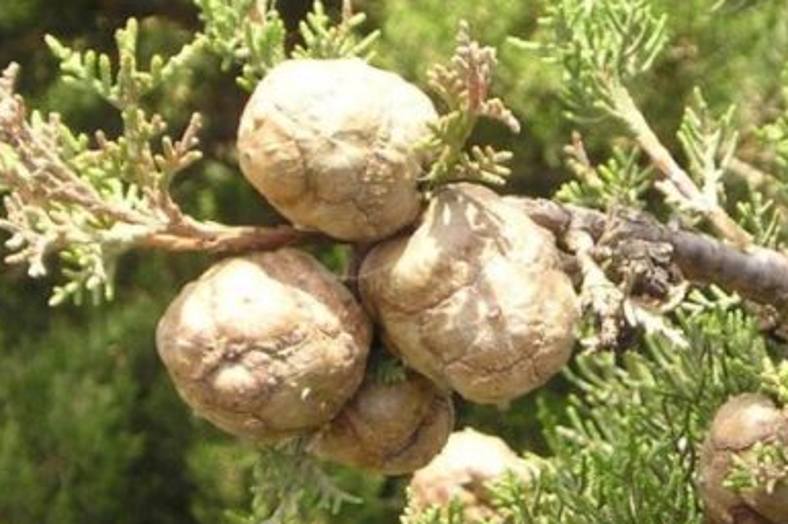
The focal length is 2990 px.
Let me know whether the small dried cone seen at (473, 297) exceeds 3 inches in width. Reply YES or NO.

NO

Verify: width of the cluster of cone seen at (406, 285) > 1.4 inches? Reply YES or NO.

YES

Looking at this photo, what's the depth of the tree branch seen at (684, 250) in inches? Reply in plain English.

I'd estimate 18.4 inches.

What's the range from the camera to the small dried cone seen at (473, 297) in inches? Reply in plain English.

Its depth is about 16.6 inches.

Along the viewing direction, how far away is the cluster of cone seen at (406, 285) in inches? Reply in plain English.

Approximately 16.7 inches.

